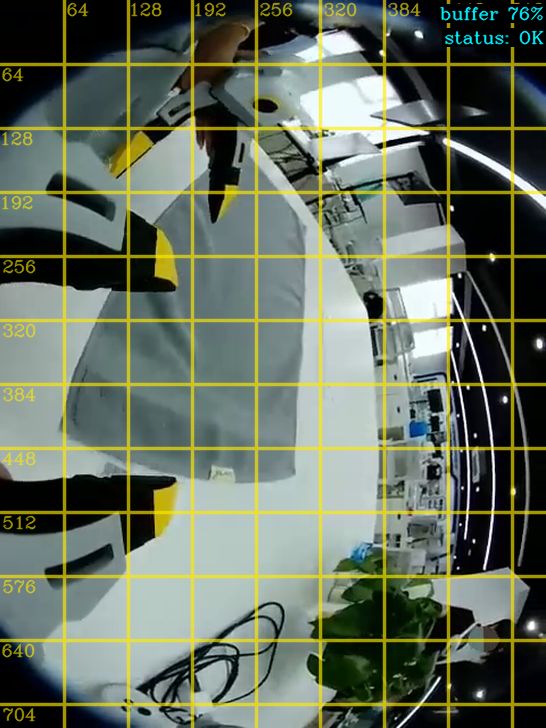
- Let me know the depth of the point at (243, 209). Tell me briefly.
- Roughly 37.8 cm.
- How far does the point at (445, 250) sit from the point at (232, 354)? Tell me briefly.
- Straight line: 484.6 cm.
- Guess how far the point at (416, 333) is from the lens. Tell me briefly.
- 572.0 cm or so.
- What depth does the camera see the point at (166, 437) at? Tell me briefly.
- 20.7 cm.
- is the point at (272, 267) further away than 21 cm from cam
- Yes
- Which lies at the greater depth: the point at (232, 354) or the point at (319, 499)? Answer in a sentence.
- The more distant is the point at (319, 499).
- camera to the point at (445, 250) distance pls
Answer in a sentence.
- I'd say 321.6 cm.
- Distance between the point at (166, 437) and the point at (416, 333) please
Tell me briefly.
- About 681.5 cm, straight-line.
